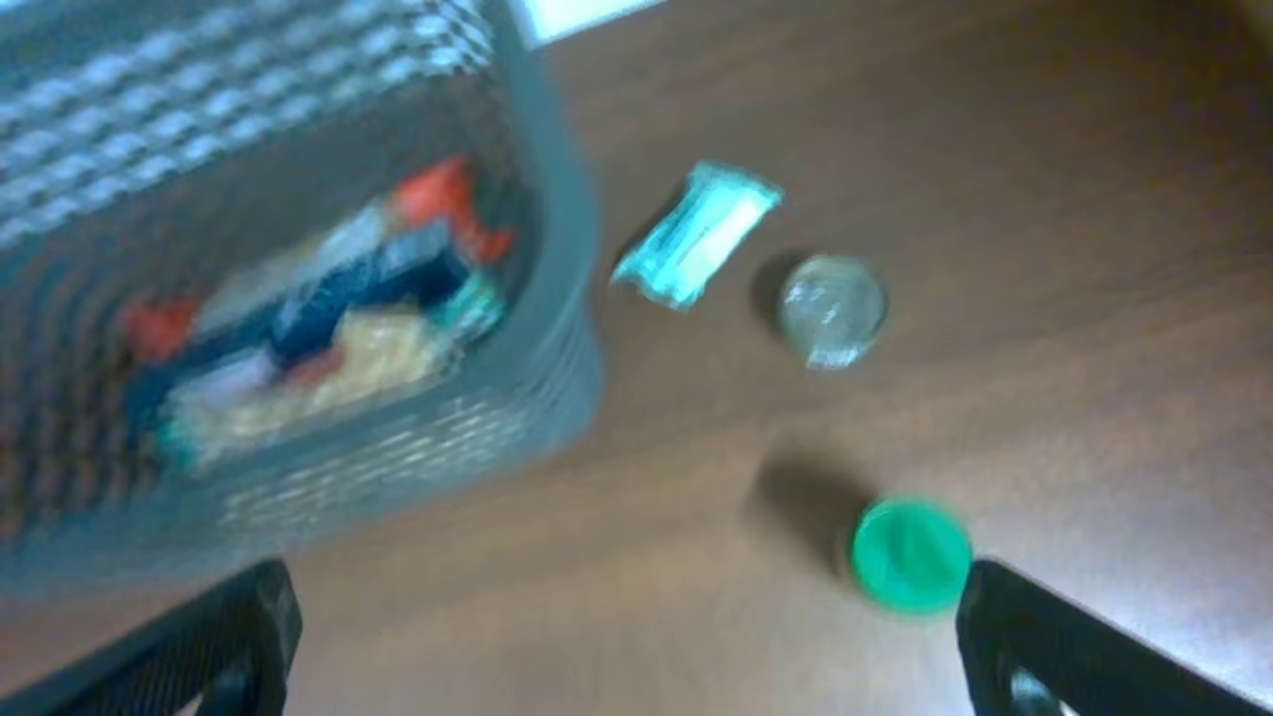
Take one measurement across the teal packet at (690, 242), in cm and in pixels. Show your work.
Actual span ≈ 12.5 cm
Opposite edges: (649, 295), (745, 174)
Span in pixels = √((745 − 649)² + (295 − 174)²) = 154 px
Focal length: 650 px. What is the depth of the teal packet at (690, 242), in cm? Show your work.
Depth = focal length × actual span / span in pixels = 650 × 12.5 / 154 = 52.8 cm
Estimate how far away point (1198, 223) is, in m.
0.477
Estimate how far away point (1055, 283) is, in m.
0.479
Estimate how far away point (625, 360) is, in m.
0.513
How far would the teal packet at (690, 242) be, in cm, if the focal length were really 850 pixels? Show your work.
Depth = focal length × actual span / span in pixels = 850 × 12.5 / 154 = 69.0 cm
